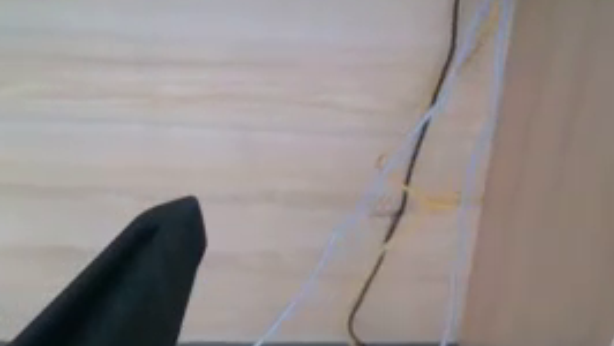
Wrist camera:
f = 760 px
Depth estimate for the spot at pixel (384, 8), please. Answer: 0.840 m.
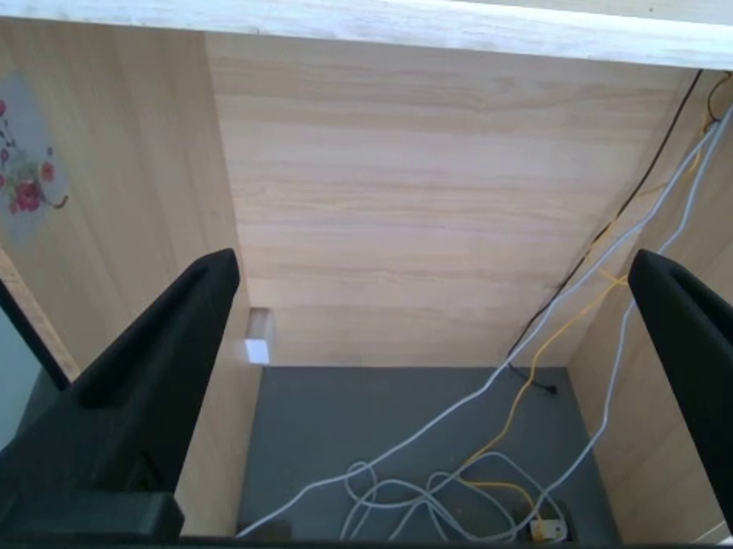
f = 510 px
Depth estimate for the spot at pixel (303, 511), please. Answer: 0.998 m.
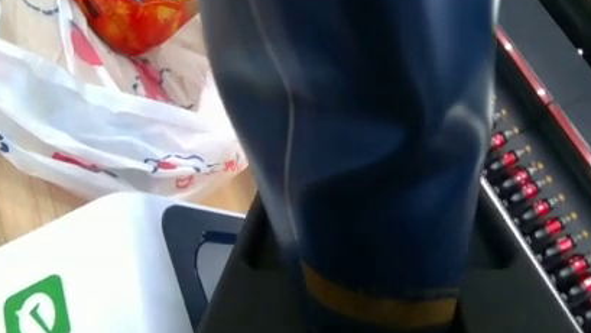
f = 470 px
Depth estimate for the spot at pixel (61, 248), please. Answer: 0.137 m.
